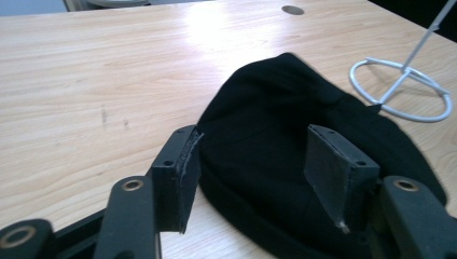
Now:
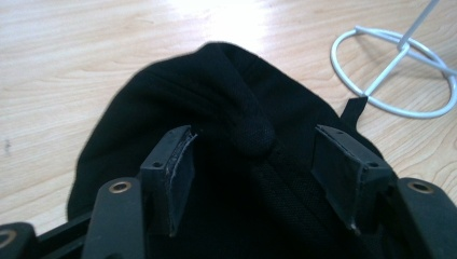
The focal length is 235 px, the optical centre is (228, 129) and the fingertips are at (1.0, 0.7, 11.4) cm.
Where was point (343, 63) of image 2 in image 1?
[359, 82]
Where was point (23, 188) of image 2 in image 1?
[140, 150]
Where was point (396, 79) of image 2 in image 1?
[401, 95]
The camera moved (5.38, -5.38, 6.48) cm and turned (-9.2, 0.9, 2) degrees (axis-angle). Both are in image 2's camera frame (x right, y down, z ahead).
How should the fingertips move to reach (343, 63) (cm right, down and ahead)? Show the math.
In image 1: (359, 82)
Lens distortion: small
Corrected for the turn = (359, 82) rotated by (9.2, -0.9, -2) degrees = (358, 37)
Shift in y = 37 - 63 = -26 px
Pixels from centre = 37 - 129 = -92 px
Depth = (focal length * move down - pixels from centre * move ahead) / shift = (235 * (-5.38) - (-92) * 6.48) / (-26) = (-1264.3 - (-596.16)) / (-26) = -668.14 / (-26) = 25.7 cm
Right of the camera ~ 12.7 cm
Down from the camera ~ -7.4 cm
Offset = (right, down, depth) - fingertips = (12.7, -7.4, 25.7) - (1.0, 0.7, 11.4) = (11.7, -8.1, 14.3) cm
If I closed now, would that point be between the fingertips? no
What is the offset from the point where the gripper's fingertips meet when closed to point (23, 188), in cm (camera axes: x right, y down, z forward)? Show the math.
In image 1: (140, 150)
Lens distortion: small
Corrected for the turn = (140, 150) rotated by (9.2, -0.9, -2) degrees = (136, 115)
Shift in x = 136 - 23 = 113 px
Pixels from centre = 136 - 228 = -92 px
Depth = (focal length * move right - pixels from centre * move ahead) / shift = (235 * 5.38 - (-92) * 6.48) / 113 = (1264.3 - (-596.16)) / 113 = 1860.46 / 113 = 16.5 cm
Right of the camera ~ -14.6 cm
Down from the camera ~ 4.2 cm
Offset = (right, down, depth) - fingertips = (-14.6, 4.2, 16.5) - (1.0, 0.7, 11.4) = (-15.6, 3.5, 5.1) cm
If I closed now, would that point be between the fingertips? no
